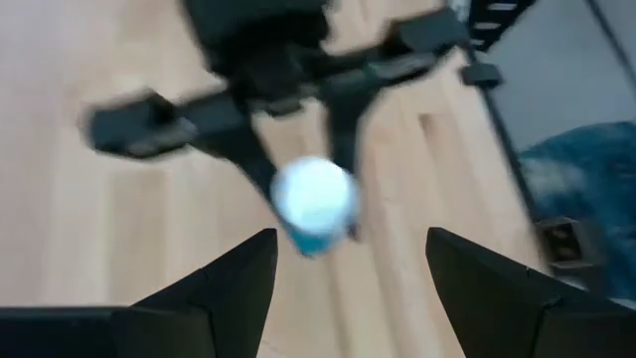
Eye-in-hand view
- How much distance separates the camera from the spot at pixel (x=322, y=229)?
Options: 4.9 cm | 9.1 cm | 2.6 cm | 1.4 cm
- 9.1 cm
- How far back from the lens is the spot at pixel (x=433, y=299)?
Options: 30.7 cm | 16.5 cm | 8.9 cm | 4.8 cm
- 30.7 cm
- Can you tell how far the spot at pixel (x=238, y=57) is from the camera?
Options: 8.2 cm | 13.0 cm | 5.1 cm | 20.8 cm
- 13.0 cm
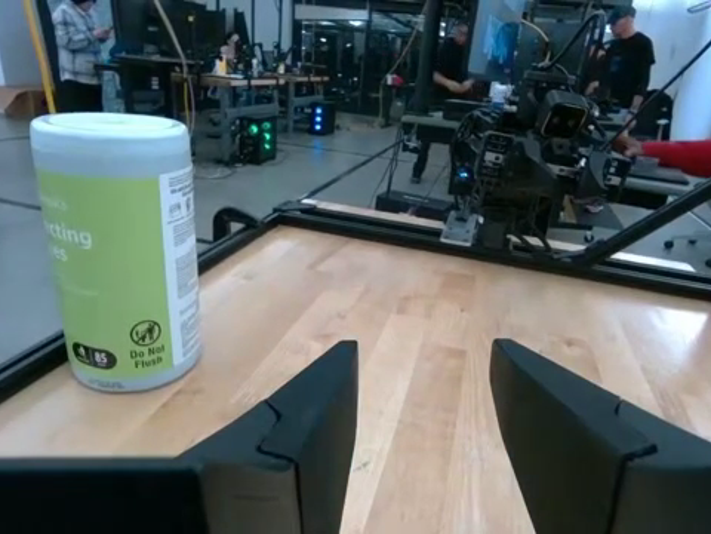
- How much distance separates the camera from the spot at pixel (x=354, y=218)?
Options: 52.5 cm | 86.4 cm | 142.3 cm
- 86.4 cm
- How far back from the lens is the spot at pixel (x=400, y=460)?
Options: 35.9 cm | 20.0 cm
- 35.9 cm
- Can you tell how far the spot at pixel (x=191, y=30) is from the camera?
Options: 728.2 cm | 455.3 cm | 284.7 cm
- 455.3 cm
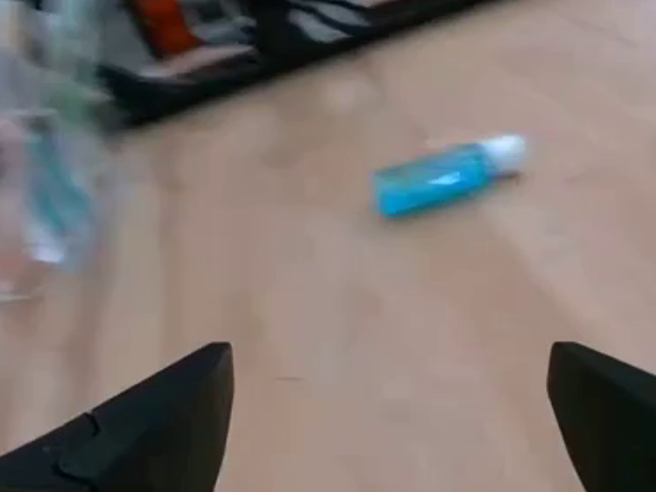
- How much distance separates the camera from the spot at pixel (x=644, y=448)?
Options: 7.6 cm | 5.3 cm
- 7.6 cm
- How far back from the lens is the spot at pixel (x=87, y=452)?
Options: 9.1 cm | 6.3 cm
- 6.3 cm
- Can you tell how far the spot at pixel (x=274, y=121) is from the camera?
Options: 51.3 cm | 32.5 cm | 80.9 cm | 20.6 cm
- 51.3 cm
